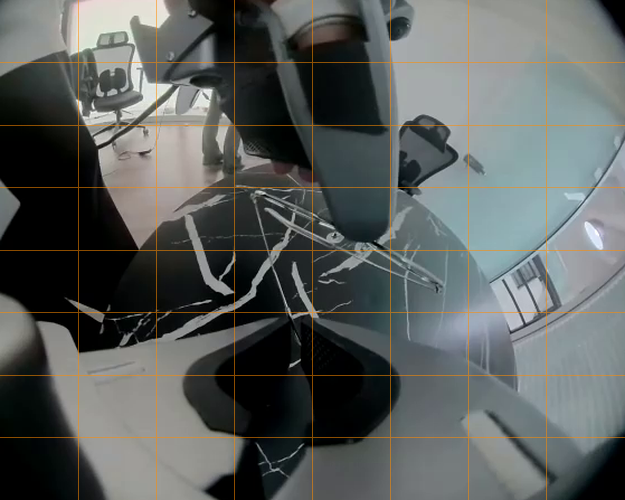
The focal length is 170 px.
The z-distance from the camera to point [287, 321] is 84 millimeters.
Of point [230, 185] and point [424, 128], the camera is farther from point [424, 128].
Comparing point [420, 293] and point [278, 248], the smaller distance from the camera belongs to point [278, 248].
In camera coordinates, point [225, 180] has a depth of 201 millimeters.
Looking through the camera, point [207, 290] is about 123 millimeters away.
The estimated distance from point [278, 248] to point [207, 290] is 82 millimeters.
